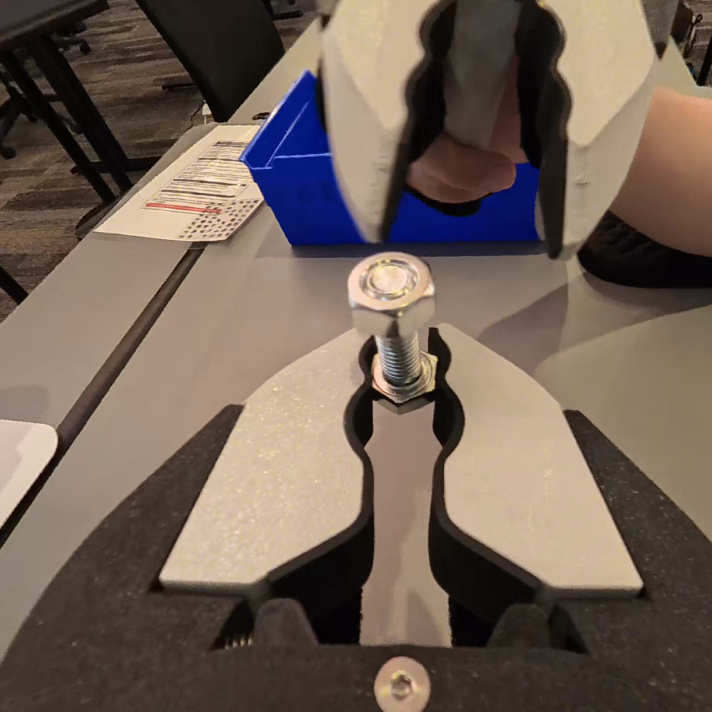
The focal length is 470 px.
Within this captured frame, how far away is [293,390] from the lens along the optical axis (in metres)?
0.101

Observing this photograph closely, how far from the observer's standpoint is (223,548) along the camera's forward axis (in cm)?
7.0

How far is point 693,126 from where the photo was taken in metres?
0.274

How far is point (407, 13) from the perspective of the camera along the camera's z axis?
0.373 ft

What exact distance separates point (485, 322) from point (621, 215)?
12.7 cm

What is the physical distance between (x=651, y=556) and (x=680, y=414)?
0.287m

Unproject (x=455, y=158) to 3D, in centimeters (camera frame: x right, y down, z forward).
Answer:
(4.1, -8.0, 18.6)

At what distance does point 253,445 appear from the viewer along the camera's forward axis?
0.087 m

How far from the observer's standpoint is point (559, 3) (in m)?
0.112

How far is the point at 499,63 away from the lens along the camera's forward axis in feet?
0.520

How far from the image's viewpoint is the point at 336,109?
10.7 cm

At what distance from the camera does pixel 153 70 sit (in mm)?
3608

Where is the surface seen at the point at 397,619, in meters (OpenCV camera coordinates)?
(0.025, 0.144, 0.255)

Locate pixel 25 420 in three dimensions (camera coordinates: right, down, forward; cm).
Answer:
(-27.1, 5.4, 42.5)

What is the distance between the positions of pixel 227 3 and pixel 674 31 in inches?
47.84
